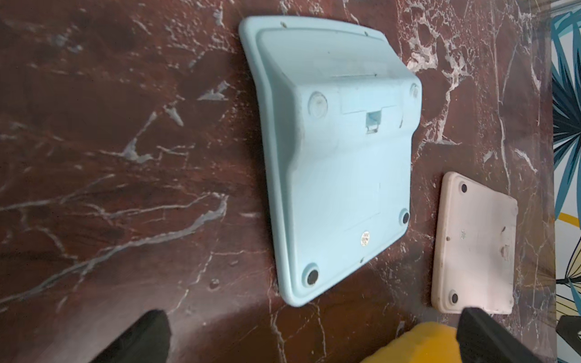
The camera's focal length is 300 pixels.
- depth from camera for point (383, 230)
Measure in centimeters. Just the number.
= 20.7
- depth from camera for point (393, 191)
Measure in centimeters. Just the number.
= 20.6
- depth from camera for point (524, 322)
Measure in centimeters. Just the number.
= 44.7
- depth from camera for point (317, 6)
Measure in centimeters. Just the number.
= 18.1
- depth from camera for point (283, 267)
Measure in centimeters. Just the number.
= 16.0
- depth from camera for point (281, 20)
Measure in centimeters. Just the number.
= 15.5
